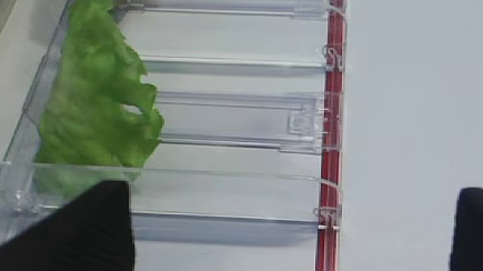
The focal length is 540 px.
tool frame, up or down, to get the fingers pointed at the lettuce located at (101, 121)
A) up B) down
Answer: B) down
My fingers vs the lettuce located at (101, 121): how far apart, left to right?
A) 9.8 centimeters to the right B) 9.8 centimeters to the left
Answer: B) 9.8 centimeters to the left
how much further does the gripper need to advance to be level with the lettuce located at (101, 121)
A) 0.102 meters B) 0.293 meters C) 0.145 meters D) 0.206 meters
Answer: C) 0.145 meters
